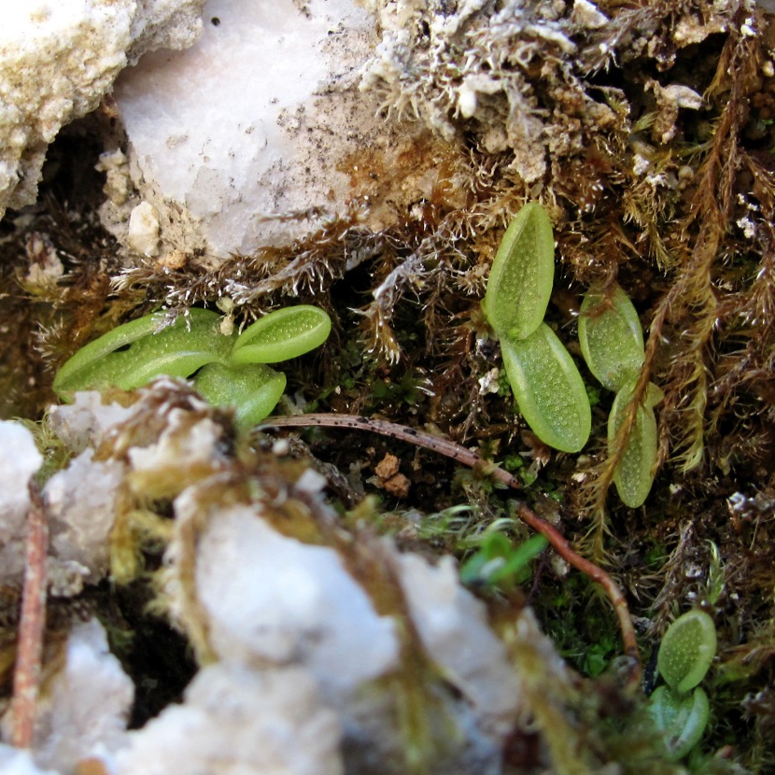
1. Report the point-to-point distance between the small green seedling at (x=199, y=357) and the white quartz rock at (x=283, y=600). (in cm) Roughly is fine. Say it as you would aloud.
Three centimetres
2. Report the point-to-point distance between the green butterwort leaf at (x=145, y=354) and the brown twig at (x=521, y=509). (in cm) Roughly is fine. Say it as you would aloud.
Three centimetres
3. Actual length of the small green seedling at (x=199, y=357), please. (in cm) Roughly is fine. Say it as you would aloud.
Two centimetres
